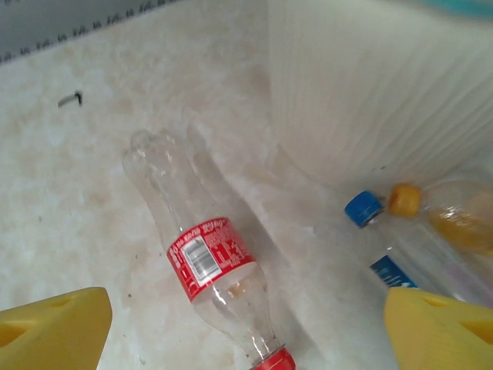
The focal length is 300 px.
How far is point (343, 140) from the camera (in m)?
0.247
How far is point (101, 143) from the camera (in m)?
0.352
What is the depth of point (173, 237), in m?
0.300
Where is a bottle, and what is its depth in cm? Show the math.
Location: (221, 277)
Opposite edges: (176, 271), (240, 237)
Span in the image = √((240 − 176)² + (271 − 237)²) = 72 px
Physical span ≈ 5.7 cm
Depth = focal length × physical span ÷ span in the image = 300 × 5.7 ÷ 72 = 23.8 cm
